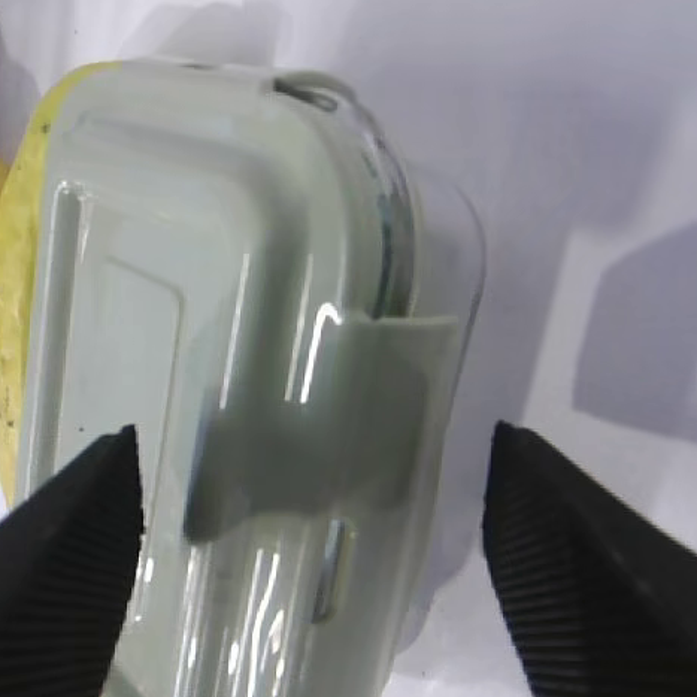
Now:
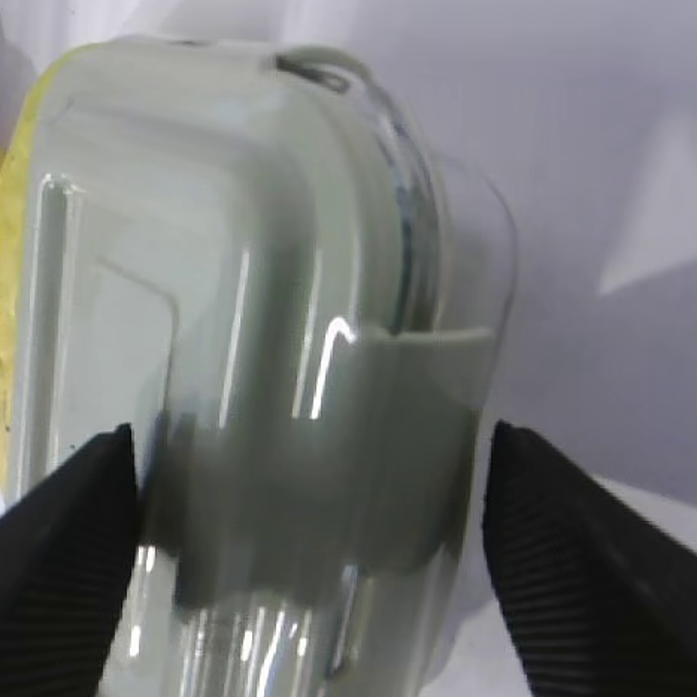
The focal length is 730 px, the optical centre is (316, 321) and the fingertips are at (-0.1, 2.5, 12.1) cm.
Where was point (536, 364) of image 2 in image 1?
[503, 350]
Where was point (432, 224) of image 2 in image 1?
[408, 225]
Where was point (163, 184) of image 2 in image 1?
[171, 188]
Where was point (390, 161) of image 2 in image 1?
[373, 172]
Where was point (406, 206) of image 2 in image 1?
[386, 210]
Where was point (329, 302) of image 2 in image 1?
[319, 291]
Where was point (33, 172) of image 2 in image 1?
[48, 180]
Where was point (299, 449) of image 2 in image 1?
[291, 417]
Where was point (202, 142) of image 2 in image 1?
[206, 152]
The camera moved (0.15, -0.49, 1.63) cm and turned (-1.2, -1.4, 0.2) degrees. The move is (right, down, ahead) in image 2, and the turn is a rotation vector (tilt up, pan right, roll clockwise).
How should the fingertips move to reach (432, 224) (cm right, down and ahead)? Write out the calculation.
Same point in image 1: (408, 225)
Lens distortion: small, but the shift is too small to rely on once the turn is undone
Estimated depth ≈ 10.7 cm
Right of the camera = (x − centre x) × depth / focal length = (432 − 316) × 10.7 / 730 = 1.7 cm
Down from the camera = (y − centre y) × depth / focal length = (224 − 321) × 10.7 / 730 = -1.4 cm
From the fingertips = (right, down, depth) − fingertips = (1.7, -1.4, 10.7) − (-0.1, 2.5, 12.1) = (1.8, -3.9, -1.4) cm
Between the fingers? no
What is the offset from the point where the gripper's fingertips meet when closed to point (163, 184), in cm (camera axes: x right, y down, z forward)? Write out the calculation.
Same point in image 1: (171, 188)
Lens distortion: small
With the camera's turn undone = (171, 188) rotated by (1.2, 1.4, -0.2) degrees = (188, 173)
Disparity in x = 188 − 163 = 25 px
Pixels from centre = 188 − 316 = -128 px
Depth = (focal length × move right − pixels from centre × move ahead) / disparity = (730 × 0.15 − (-128) × 1.63) / 25 = (109.5 − (-208.64)) / 25 = 318.14 / 25 = 12.7 cm
Right of the camera = (x − centre x) × depth / focal length = (163 − 316) × 12.7 / 730 = -2.7 cm
Down from the camera = (y − centre y) × depth / focal length = (184 − 321) × 12.7 / 730 = -2.4 cm
From the fingertips = (right, down, depth) − fingertips = (-2.7, -2.4, 12.7) − (-0.1, 2.5, 12.1) = (-2.6, -4.9, 0.6) cm
Between the fingers? no
